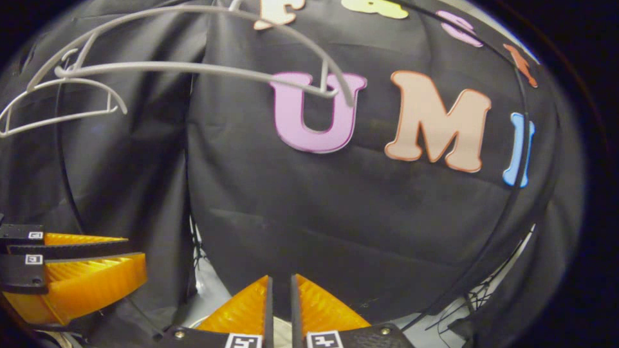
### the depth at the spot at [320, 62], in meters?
0.557 m

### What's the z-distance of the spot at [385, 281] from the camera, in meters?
0.660 m

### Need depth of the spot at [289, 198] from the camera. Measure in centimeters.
71.8 cm

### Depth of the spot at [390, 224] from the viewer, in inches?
25.0 in

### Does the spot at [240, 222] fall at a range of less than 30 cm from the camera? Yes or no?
No

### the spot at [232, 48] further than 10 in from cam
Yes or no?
Yes

